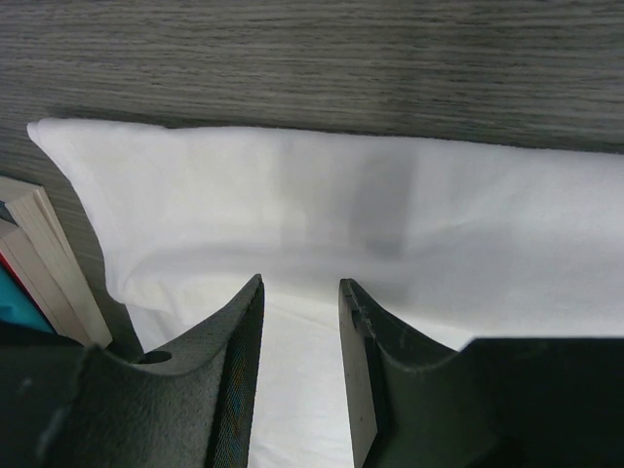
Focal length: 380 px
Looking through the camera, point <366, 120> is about 0.132m away.
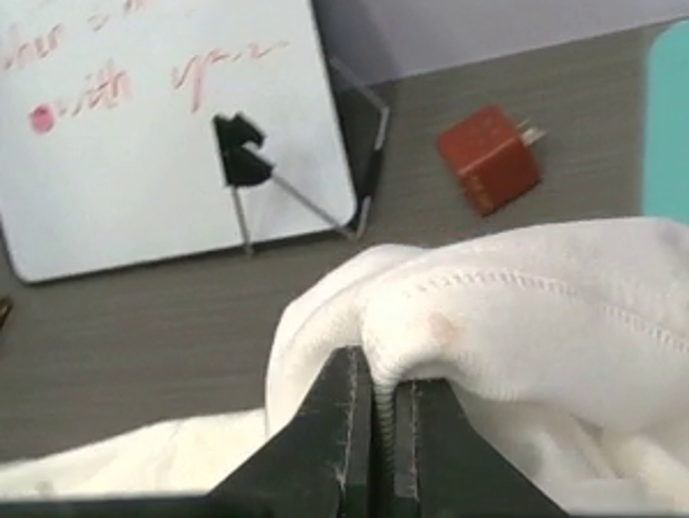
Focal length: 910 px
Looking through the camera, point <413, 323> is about 0.127m away.
